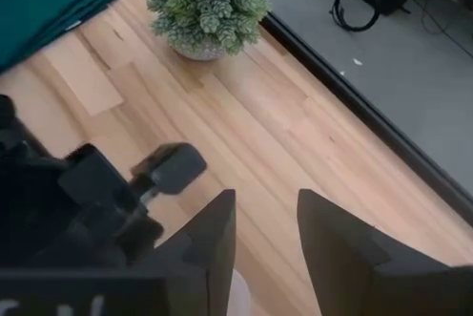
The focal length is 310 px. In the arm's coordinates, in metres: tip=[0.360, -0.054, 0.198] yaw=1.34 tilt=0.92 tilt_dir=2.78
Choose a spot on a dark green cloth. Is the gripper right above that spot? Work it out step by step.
Dark green cloth: at (20, 9)
Spot straight below the gripper: (214, 284)
Offset right in the picture ~ -0.262 m
Offset up in the picture ~ 0.302 m
Picture right, in the arm's axes = (cos(yaw), sin(yaw)) = (cos(1.34), sin(1.34)) = (0.229, 0.973)
Picture up, in the arm's axes = (-sin(yaw), cos(yaw)) = (-0.973, 0.229)
Move = offset right * picture right + offset up * picture up = -0.262 * (0.229, 0.973) + 0.302 * (-0.973, 0.229) = (-0.354, -0.186) m
Target = tip + move = (0.360, -0.054) + (-0.354, -0.186) = (0.006, -0.240) m
Length of the move = sqrt((-0.354)**2 + (-0.186)**2) = 0.400 m
Lined up (within 0.02 m)? 0.400 >= 0.02, so no
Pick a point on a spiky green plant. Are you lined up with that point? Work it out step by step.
Spiky green plant: at (211, 5)
Spot straight below the gripper: (214, 284)
Offset right in the picture ~ -0.028 m
Offset up in the picture ~ 0.254 m
Picture right, in the arm's axes = (cos(yaw), sin(yaw)) = (cos(1.34), sin(1.34)) = (0.229, 0.973)
Picture up, in the arm's axes = (-sin(yaw), cos(yaw)) = (-0.973, 0.229)
Move = offset right * picture right + offset up * picture up = -0.028 * (0.229, 0.973) + 0.254 * (-0.973, 0.229) = (-0.254, 0.031) m
Target = tip + move = (0.360, -0.054) + (-0.254, 0.031) = (0.106, -0.023) m
Length of the move = sqrt((-0.254)**2 + 0.031**2) = 0.256 m
Lined up (within 0.02 m)? 0.256 >= 0.02, so no
